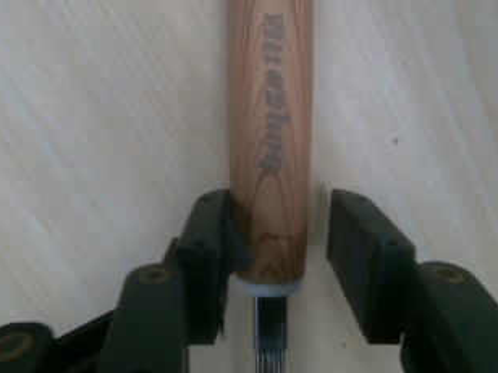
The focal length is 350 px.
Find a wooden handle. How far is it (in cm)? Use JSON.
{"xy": [270, 23], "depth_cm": 8.0}
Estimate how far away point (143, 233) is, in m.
0.119
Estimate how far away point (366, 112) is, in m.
0.109
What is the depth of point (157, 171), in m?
0.115
